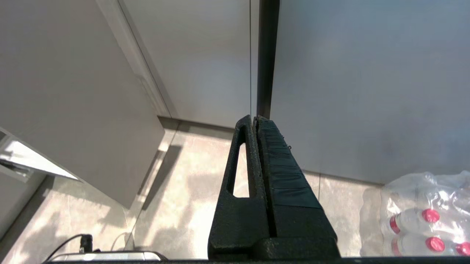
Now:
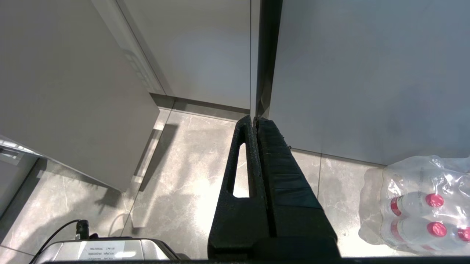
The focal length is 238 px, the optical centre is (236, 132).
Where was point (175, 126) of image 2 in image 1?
[179, 147]
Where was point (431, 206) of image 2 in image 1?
[427, 221]
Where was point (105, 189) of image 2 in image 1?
[108, 208]
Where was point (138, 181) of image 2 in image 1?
[142, 200]
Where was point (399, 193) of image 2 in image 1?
[398, 211]
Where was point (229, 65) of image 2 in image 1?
[231, 89]
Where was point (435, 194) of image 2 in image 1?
[431, 209]
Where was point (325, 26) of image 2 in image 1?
[315, 52]
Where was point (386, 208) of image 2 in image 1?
[386, 227]
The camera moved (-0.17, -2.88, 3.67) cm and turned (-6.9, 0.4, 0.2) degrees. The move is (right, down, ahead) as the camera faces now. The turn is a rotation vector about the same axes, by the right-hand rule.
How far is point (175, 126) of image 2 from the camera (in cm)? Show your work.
Match in image 1: (179, 147)
Lens distortion: small
Corrected for the turn = (179, 147) rotated by (6.9, -0.4, -0.2) degrees = (177, 119)
Parallax in y = 119 − 126 = -7 px, too small to triangulate
Depth by eye ≈ 88.5 cm
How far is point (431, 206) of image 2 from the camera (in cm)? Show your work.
Match in image 1: (427, 221)
Lens distortion: too large to triangulate
Depth by eye ≈ 54.3 cm
